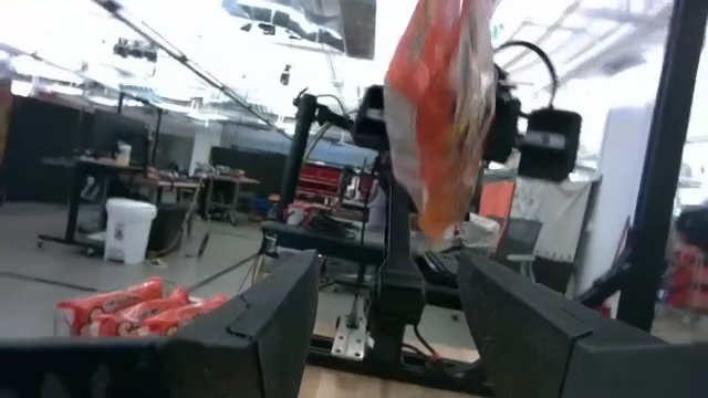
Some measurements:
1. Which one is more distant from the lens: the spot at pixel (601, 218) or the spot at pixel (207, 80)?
The spot at pixel (207, 80).
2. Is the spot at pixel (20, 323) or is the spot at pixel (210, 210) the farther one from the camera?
The spot at pixel (210, 210).
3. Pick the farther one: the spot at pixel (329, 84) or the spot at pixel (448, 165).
The spot at pixel (329, 84).
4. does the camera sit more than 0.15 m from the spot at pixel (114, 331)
Yes.
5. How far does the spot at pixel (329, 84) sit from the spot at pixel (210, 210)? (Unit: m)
2.47 m.
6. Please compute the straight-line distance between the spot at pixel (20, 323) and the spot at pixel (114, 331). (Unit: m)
2.58 m.
